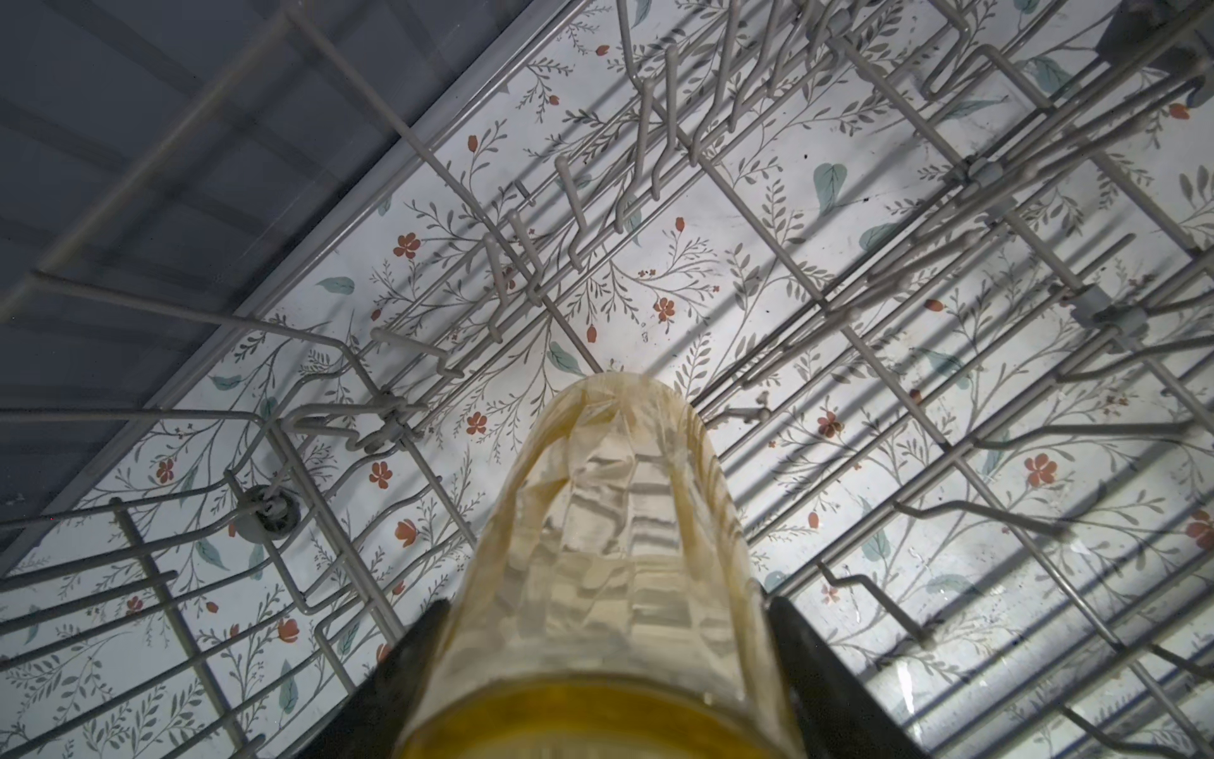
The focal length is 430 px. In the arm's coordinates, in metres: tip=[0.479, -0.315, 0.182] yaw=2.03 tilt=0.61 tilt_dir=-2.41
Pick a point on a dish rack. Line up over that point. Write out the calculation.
Dish rack: at (702, 112)
Where the gripper would land: (654, 505)
Gap right in the image ≈ 0.035 m
Gap up in the image ≈ 0.227 m
Image right, in the arm's axes = (cos(yaw), sin(yaw)) = (cos(2.03), sin(2.03)) = (-0.443, 0.896)
Image up, in the arm's axes = (-sin(yaw), cos(yaw)) = (-0.896, -0.443)
Move = gap right × image right + gap up × image up = 0.035 × (-0.443, 0.896) + 0.227 × (-0.896, -0.443) = (-0.219, -0.069) m
Target = tip + move = (0.479, -0.315) + (-0.219, -0.069) = (0.260, -0.384) m
Distance to move = √((-0.219)² + (-0.069)²) = 0.230 m
Lined up already (within 0.02 m)? 0.230 ≥ 0.02, so no
